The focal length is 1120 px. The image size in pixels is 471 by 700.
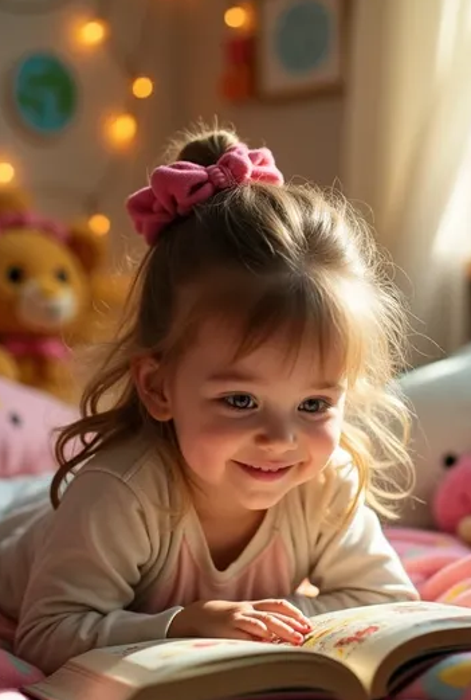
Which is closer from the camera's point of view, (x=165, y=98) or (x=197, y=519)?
(x=197, y=519)

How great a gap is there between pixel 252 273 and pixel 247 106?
5.90ft

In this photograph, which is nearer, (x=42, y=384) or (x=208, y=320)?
(x=208, y=320)

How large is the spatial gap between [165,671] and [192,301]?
1.28 ft

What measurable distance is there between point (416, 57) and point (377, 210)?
0.31 meters

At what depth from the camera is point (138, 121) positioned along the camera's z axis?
2867mm

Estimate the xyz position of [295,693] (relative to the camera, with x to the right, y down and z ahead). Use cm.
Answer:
(5, 26, 84)

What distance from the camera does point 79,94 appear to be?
2.73 m

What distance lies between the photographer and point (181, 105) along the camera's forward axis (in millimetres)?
2960

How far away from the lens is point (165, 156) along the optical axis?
4.88ft

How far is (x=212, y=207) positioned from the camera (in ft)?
3.71

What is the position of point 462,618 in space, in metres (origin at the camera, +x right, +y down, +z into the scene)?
(0.19, 0.22, 0.93)

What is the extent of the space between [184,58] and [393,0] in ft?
2.67

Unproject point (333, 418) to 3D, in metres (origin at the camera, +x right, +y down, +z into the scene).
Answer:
(0.10, 0.07, 1.09)

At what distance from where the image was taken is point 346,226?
118 cm

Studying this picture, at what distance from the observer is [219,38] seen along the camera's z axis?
9.37ft

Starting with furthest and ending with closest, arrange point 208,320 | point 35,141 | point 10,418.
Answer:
1. point 35,141
2. point 10,418
3. point 208,320

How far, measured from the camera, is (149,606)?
1161mm

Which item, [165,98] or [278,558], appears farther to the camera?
[165,98]

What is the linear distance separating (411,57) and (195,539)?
1.42m

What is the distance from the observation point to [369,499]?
50.6 inches

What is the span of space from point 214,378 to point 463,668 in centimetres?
35

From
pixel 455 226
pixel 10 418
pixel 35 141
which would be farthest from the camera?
pixel 35 141
